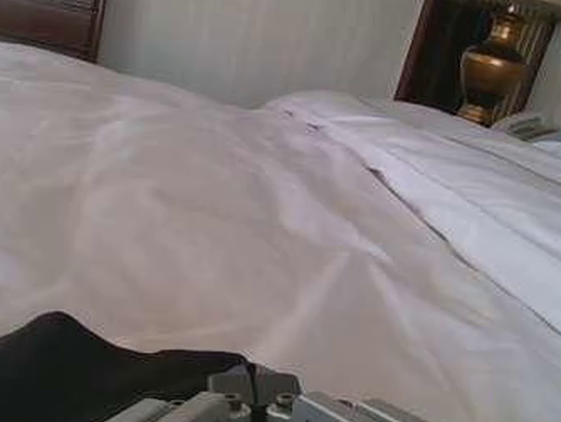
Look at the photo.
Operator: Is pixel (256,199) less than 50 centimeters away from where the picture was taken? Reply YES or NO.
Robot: NO
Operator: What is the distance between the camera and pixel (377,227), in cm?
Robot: Around 67.8 centimeters
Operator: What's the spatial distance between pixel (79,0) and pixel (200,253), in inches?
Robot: Around 99.8 inches
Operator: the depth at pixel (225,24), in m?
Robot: Around 3.334 meters
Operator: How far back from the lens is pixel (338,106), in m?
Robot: Around 1.288 meters
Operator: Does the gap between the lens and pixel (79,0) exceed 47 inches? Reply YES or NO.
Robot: YES
